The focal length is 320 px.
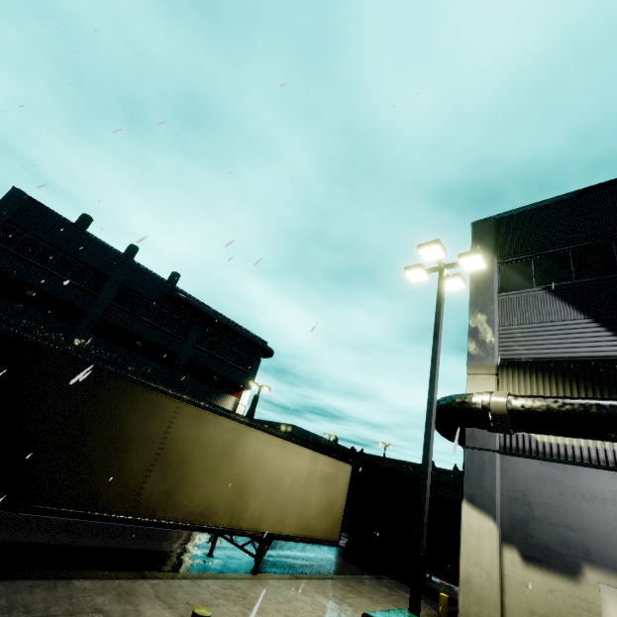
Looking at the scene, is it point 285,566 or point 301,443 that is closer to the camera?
point 301,443

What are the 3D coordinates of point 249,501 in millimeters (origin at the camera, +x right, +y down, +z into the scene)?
(-1663, 5405, 8832)

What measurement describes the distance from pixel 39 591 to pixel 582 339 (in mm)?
14402

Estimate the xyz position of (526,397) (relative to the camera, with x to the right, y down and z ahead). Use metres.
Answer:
(6.12, 2.51, 8.88)

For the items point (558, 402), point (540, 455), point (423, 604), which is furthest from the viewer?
point (423, 604)

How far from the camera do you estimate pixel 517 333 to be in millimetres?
11290

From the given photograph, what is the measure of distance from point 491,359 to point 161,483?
426 inches

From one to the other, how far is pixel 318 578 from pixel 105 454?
26.9 ft

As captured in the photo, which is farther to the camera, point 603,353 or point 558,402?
point 603,353

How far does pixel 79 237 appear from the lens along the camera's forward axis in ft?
81.9

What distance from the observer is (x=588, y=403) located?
25.9 feet

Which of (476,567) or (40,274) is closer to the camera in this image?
(476,567)

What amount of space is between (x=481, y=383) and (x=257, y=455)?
25.9 feet

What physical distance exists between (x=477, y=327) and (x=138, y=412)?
11583mm

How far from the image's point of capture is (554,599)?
7.63 m

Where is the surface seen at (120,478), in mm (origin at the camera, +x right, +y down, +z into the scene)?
(-3993, 3618, 6708)

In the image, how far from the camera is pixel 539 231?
501 inches

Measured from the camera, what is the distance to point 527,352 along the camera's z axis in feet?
35.3

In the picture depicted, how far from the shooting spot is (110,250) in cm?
2642

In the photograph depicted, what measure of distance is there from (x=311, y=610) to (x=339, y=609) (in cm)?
107

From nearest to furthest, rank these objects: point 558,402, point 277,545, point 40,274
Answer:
point 558,402 → point 277,545 → point 40,274

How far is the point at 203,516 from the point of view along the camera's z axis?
786 centimetres

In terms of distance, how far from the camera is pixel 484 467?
9709 mm
